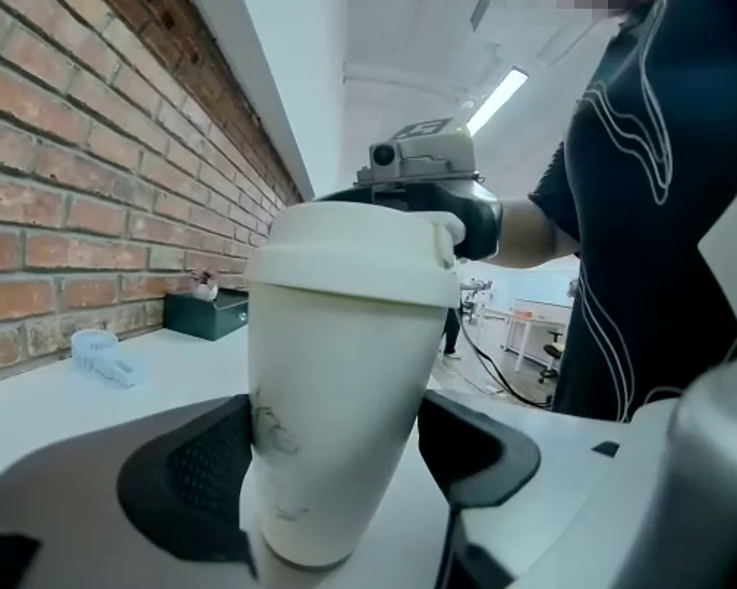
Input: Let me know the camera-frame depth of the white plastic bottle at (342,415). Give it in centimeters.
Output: 6.0 cm.
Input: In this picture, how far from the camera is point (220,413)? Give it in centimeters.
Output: 5.6 cm.
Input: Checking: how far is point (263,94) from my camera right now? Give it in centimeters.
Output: 45.1 cm.
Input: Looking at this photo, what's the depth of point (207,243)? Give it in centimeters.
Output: 49.9 cm.
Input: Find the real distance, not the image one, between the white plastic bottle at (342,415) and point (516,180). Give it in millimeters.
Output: 4782 mm.
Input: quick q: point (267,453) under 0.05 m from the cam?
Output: No.
